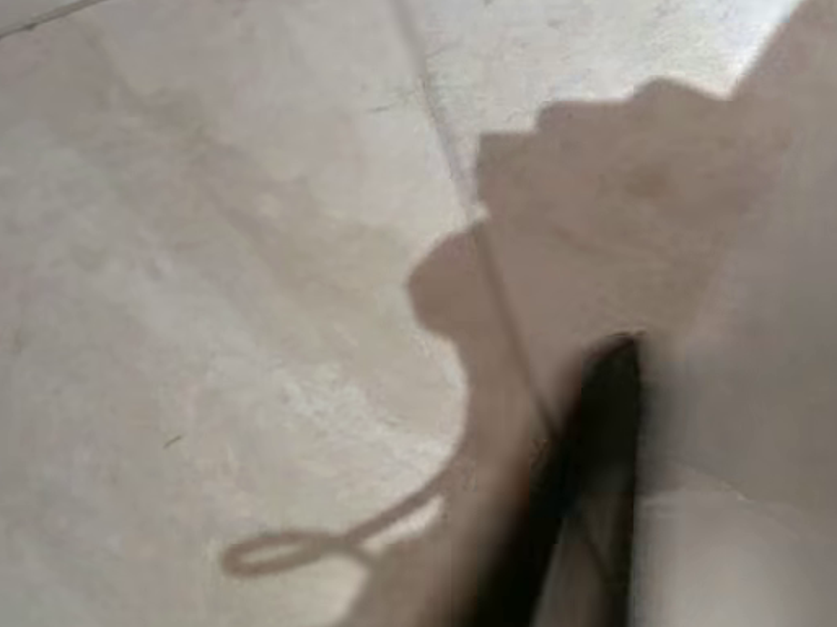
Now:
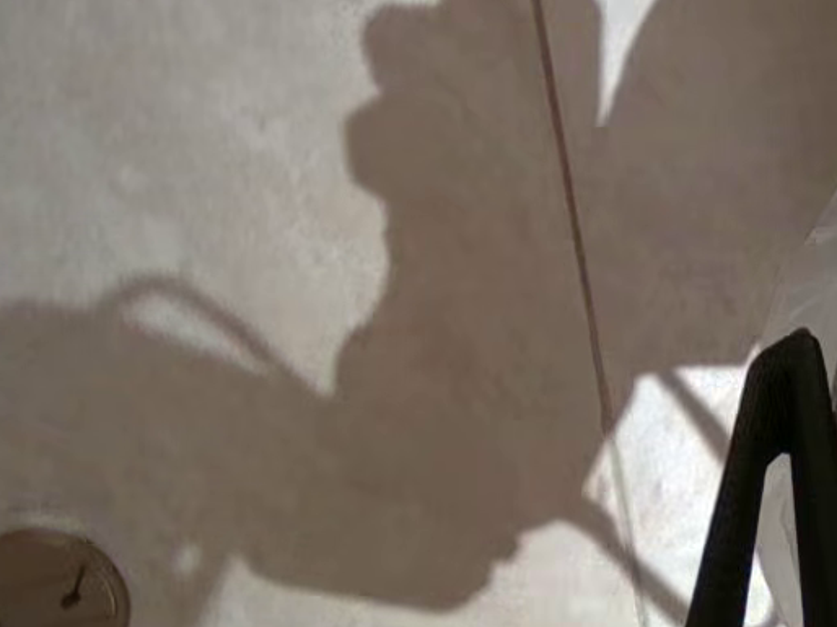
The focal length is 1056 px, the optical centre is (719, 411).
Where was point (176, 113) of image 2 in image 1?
[297, 608]
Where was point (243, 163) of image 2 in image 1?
out of view
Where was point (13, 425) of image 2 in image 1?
out of view
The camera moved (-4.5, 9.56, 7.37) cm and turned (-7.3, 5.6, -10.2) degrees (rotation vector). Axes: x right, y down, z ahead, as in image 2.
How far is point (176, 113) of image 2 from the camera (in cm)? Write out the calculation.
In image 1: (297, 608)
Lens distortion: small
With the camera's turn undone = (297, 608) rotated by (7.3, -5.6, 10.2) degrees = (160, 388)
Shift in y = 388 - 113 = 275 px
Pixels from centre = 388 - 411 = -23 px
Depth = (focal length × move down - pixels from centre × move ahead) / shift = (1056 × 9.56 - (-23) × 7.37) / 275 = (10095.36 - (-169.51)) / 275 = 10264.87 / 275 = 37.3 cm
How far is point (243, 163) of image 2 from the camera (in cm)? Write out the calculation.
In image 1: out of view, so can't triangulate
Estimated depth ≈ 37.4 cm
